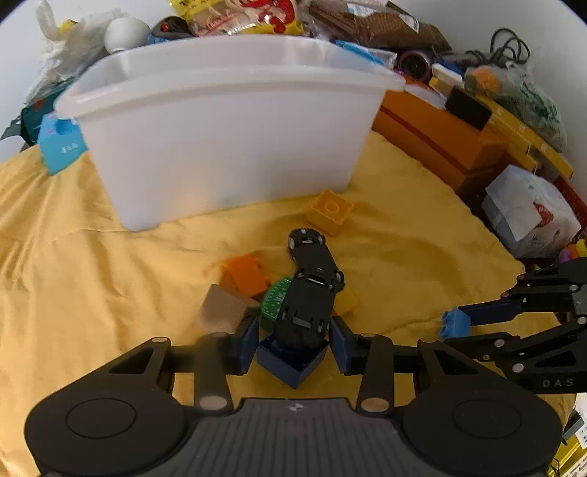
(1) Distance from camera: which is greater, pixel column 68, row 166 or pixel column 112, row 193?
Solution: Pixel column 68, row 166.
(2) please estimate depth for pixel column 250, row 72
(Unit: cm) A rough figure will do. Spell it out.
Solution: Thirteen centimetres.
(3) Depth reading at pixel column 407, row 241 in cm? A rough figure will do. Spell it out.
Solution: Twenty-four centimetres.
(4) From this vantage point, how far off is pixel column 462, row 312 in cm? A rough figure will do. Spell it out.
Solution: Eighteen centimetres.
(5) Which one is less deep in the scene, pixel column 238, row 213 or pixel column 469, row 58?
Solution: Pixel column 238, row 213.
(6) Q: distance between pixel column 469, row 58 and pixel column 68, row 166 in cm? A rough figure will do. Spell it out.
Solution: Sixty-nine centimetres.
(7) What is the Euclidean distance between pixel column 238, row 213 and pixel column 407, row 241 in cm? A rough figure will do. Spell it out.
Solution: Sixteen centimetres.
